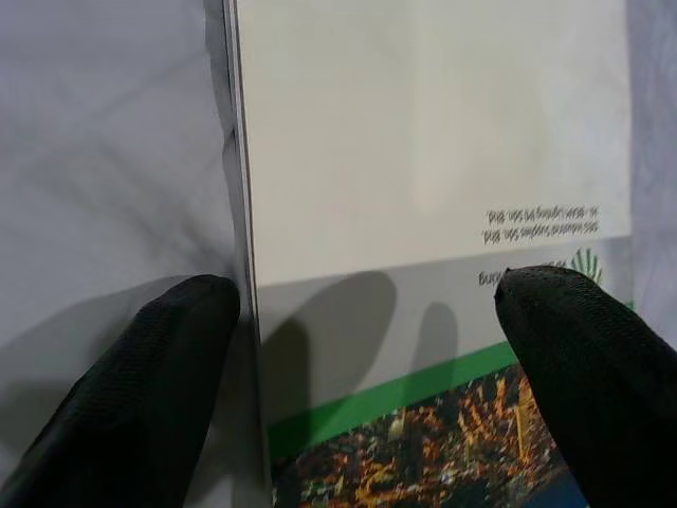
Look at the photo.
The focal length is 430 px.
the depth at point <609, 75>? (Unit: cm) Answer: Roughly 17.7 cm.
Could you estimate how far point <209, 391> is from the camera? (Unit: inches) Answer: Roughly 3.3 in.
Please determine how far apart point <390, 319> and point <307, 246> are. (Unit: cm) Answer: Roughly 3.6 cm.
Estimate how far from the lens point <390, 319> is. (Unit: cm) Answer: Roughly 12.8 cm.
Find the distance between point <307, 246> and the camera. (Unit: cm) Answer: Roughly 11.1 cm.
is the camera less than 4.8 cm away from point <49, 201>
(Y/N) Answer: N.
